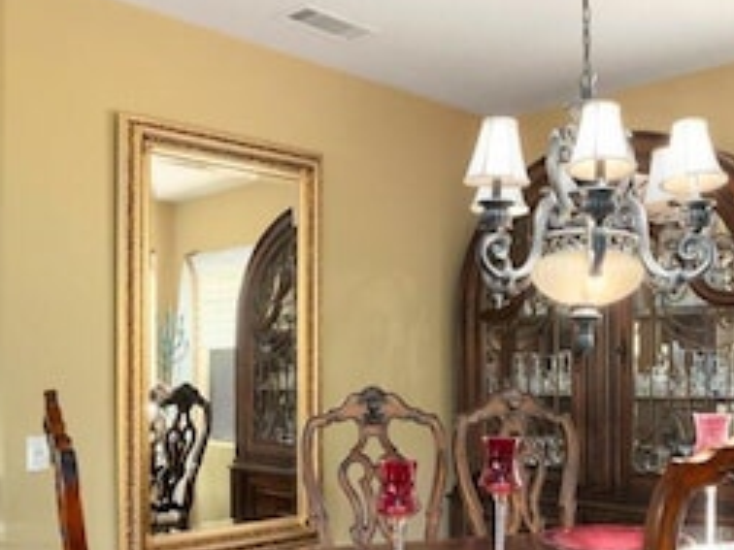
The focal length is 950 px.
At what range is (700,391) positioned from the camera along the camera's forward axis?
153 inches

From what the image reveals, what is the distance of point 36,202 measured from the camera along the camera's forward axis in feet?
11.6

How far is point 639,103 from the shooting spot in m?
4.69

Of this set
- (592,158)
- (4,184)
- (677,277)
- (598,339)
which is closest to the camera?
(592,158)

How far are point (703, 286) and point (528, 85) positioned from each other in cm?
144

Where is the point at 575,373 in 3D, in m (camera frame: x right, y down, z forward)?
(0.94, 0.45, 4.25)

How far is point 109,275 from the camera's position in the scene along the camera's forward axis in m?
3.71

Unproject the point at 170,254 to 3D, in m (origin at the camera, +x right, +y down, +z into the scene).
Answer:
(-0.79, -0.07, 3.90)

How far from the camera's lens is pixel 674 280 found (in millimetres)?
2798

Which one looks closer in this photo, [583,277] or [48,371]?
[583,277]

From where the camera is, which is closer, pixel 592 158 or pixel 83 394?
pixel 592 158

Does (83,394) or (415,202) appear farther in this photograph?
(415,202)

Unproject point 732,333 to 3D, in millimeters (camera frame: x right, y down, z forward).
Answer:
(1488, 244, 3833)

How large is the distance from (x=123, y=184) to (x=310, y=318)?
1022mm

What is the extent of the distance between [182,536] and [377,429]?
1189 mm

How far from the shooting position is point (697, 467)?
1.32m

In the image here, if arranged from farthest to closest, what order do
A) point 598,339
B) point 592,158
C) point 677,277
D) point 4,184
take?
point 598,339, point 4,184, point 677,277, point 592,158

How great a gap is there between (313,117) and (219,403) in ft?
4.51

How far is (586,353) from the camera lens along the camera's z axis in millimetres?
4119

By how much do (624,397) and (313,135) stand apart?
5.98 ft

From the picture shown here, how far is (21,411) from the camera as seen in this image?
3394 mm

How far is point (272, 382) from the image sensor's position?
419 cm

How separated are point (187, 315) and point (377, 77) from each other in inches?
60.3
